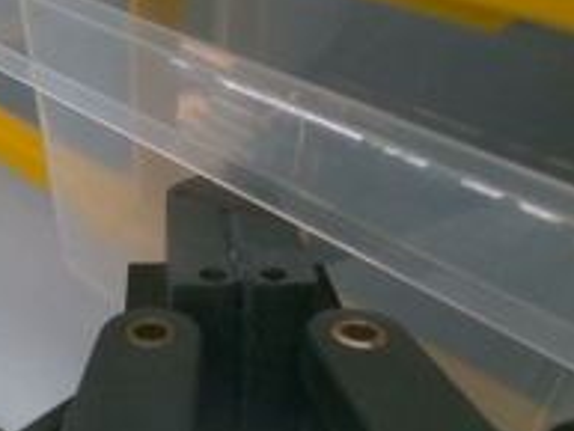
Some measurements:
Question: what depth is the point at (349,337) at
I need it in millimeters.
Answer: 77 millimeters

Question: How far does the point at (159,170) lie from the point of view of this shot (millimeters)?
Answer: 122 millimeters

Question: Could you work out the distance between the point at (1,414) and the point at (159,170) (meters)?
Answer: 0.086 meters

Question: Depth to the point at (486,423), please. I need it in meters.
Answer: 0.063 meters

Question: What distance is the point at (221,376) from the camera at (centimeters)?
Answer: 8.2 centimeters

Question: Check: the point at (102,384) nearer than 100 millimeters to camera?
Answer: yes

